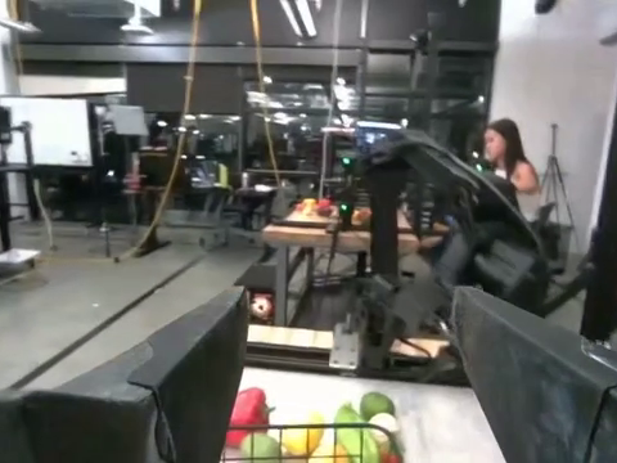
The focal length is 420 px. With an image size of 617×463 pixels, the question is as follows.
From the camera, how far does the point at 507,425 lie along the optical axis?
82 mm

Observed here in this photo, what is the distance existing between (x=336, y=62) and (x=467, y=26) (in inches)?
55.36

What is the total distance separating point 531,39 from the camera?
4.195m

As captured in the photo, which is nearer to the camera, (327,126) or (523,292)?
(523,292)

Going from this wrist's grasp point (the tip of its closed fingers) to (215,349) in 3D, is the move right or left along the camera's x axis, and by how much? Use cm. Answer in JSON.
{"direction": "left", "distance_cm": 2.9}

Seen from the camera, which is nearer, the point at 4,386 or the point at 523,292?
the point at 523,292

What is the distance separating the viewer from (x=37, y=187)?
4321 mm

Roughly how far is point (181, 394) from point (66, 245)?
4.879m

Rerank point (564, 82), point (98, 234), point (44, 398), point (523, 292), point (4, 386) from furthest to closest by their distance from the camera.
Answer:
point (98, 234) → point (564, 82) → point (4, 386) → point (523, 292) → point (44, 398)

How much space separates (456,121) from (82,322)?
4033mm

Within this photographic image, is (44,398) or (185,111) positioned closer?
(44,398)

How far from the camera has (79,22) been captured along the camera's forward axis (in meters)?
4.276

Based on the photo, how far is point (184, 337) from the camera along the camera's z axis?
7.5 centimetres

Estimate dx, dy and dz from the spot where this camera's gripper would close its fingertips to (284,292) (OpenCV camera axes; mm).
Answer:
(-131, 291, 2010)

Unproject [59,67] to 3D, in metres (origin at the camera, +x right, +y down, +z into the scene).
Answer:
(-2.614, -1.723, 4.383)

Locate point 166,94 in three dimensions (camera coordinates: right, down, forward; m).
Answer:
(-1.473, -1.420, 4.337)

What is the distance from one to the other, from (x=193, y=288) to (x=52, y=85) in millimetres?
2870

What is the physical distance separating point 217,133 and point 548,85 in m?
3.372

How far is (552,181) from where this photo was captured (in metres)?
4.150

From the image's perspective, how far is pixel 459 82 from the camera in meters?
4.456

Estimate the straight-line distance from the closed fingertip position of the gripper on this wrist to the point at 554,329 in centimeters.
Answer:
4.7

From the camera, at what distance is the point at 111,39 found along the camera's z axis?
4.294 m

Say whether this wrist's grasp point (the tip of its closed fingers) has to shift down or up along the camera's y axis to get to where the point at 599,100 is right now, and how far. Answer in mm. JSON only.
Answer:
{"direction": "up", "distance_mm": 1182}

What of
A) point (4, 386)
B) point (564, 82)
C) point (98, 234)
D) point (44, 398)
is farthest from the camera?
point (98, 234)

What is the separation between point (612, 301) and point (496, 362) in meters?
0.732

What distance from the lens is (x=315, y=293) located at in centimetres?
289.8

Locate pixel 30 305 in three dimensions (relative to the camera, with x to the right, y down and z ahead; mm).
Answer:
(-1970, 524, 2939)
